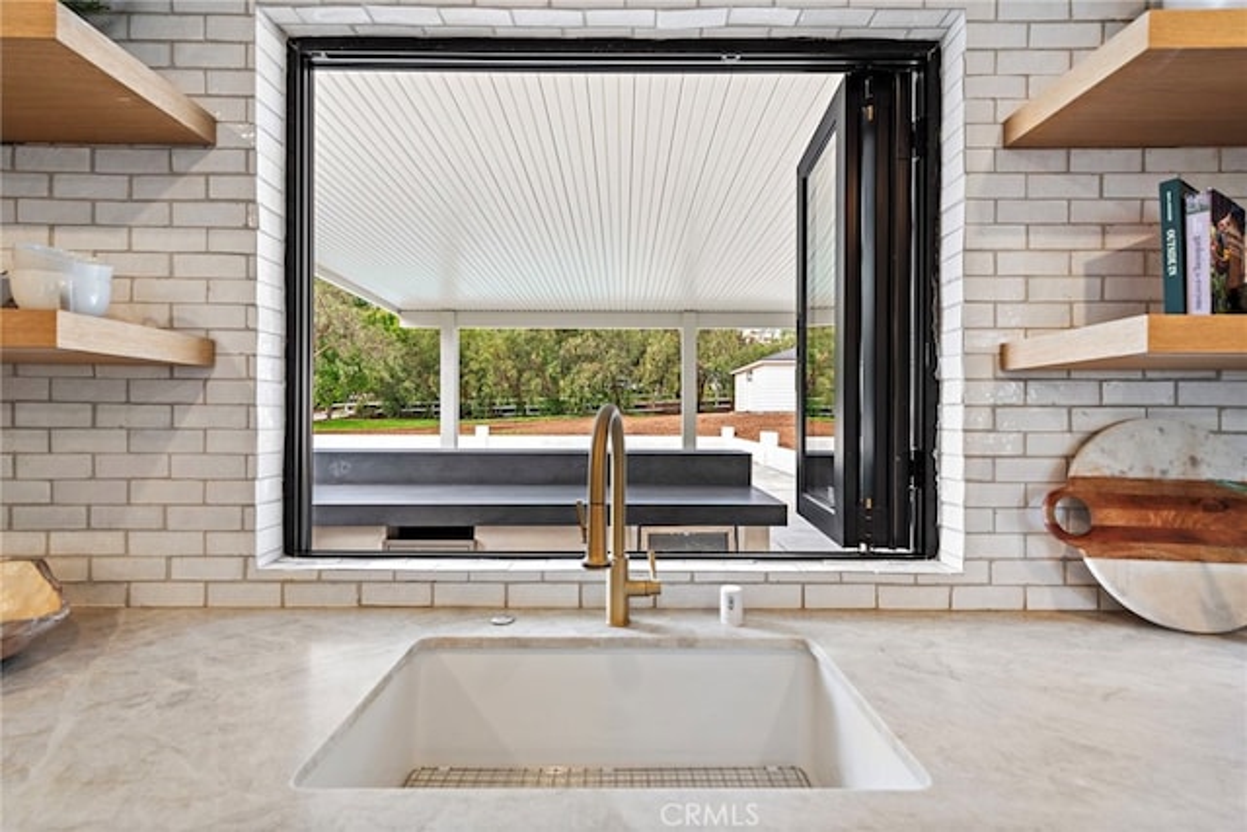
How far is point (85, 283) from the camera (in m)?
1.25
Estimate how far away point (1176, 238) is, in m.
1.23
